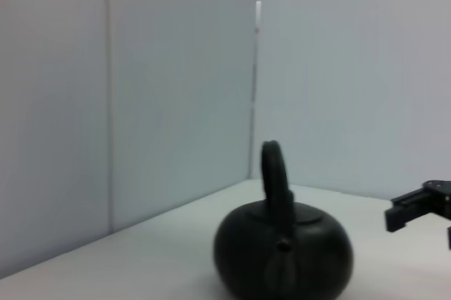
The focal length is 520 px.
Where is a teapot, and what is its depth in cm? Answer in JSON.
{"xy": [283, 255], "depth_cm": 40.7}
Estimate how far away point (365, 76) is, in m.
0.860
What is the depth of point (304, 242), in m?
0.462
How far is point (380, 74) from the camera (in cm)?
84.7
